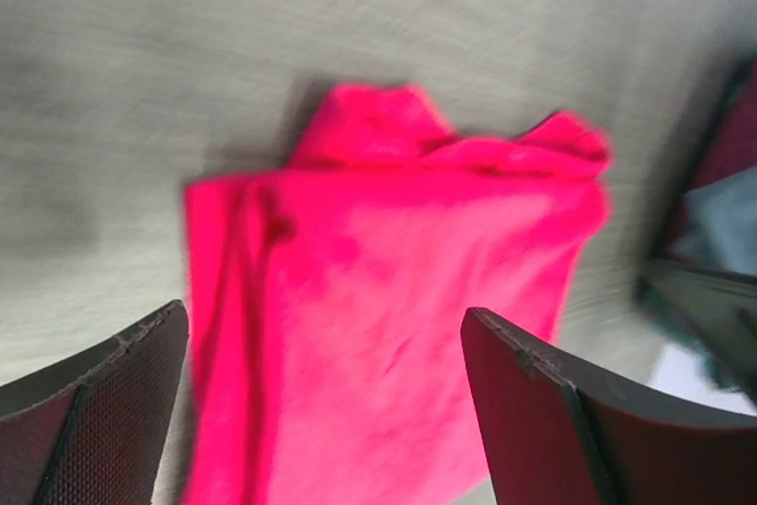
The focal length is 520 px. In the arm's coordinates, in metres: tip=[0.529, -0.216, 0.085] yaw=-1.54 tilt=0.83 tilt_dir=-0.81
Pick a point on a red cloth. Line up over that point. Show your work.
Red cloth: at (340, 265)
Where the gripper would land: (249, 267)
Gap right in the picture: about 0.032 m
Gap up in the picture: about -0.004 m
Picture right, in the arm's axes = (cos(yaw), sin(yaw)) = (cos(-1.54), sin(-1.54)) = (0.031, -1.000)
Picture up, in the arm's axes = (-sin(yaw), cos(yaw)) = (1.000, 0.031)
Move = gap right * picture right + gap up * picture up = 0.032 * (0.031, -1.000) + (-0.004) * (1.000, 0.031) = (-0.003, -0.032) m
Target = tip + move = (0.529, -0.216) + (-0.003, -0.032) = (0.526, -0.248) m
Distance to move = sqrt((-0.003)^2 + (-0.032)^2) = 0.032 m
Already lined up (within 0.02 m)? 0.032 >= 0.02, so no
